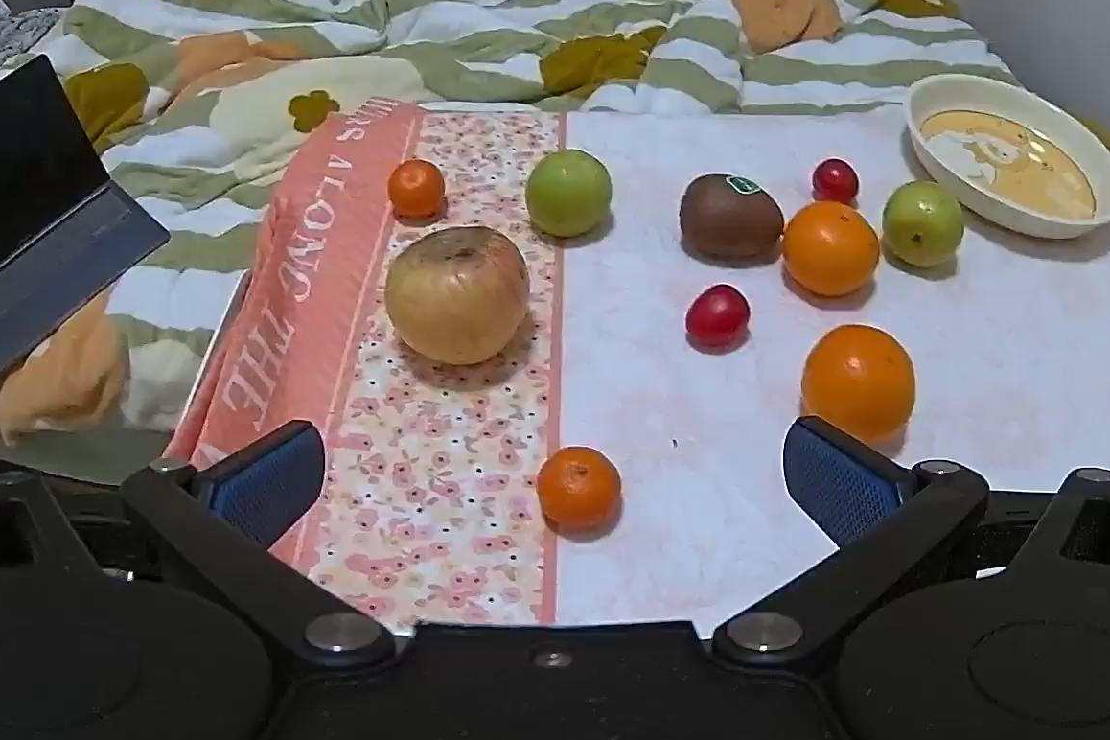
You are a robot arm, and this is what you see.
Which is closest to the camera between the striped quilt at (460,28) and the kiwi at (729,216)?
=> The kiwi.
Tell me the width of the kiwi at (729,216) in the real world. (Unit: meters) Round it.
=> Roughly 0.06 m.
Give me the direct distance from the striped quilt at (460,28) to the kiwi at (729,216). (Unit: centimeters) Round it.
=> Roughly 73 cm.
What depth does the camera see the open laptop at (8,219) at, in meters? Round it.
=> Roughly 0.71 m.
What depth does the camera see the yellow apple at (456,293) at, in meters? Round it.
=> Roughly 0.33 m.
